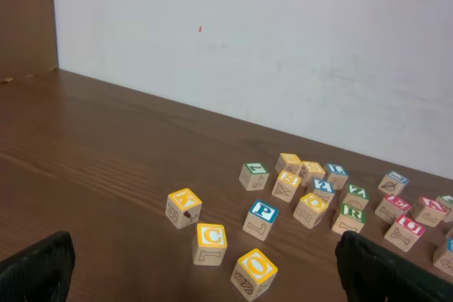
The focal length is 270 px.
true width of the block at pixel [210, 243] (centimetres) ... 3.3
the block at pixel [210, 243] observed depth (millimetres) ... 269
